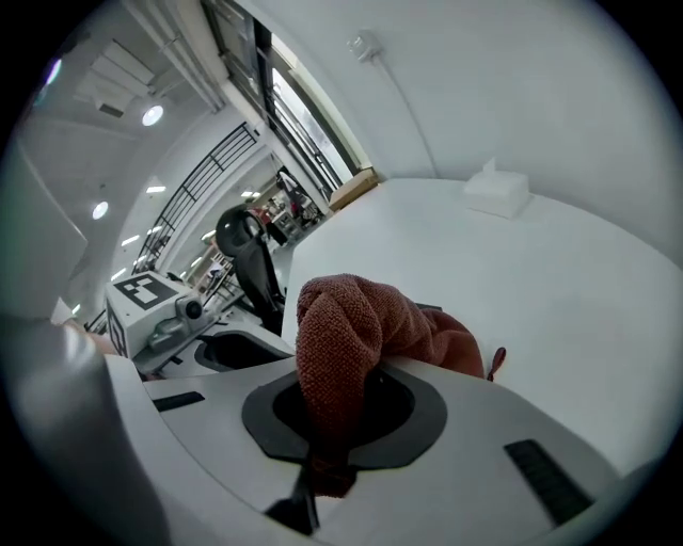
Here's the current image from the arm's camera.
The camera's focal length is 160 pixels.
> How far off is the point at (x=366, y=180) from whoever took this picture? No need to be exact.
about 30 inches
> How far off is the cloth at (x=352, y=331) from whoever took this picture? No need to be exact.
about 3 inches
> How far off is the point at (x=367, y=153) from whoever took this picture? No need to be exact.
about 28 inches
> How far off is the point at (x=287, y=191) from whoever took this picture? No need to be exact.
about 134 inches
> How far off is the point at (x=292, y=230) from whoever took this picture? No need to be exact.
about 148 inches
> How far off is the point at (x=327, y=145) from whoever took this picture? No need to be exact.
about 65 inches
